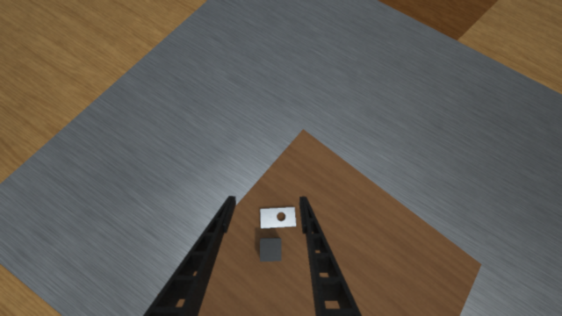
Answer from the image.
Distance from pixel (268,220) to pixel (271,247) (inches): 2.1
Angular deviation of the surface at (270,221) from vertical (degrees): 90
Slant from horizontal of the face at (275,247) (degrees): 0
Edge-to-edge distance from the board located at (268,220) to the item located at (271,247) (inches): 0.7
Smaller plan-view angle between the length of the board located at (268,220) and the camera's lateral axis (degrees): 3
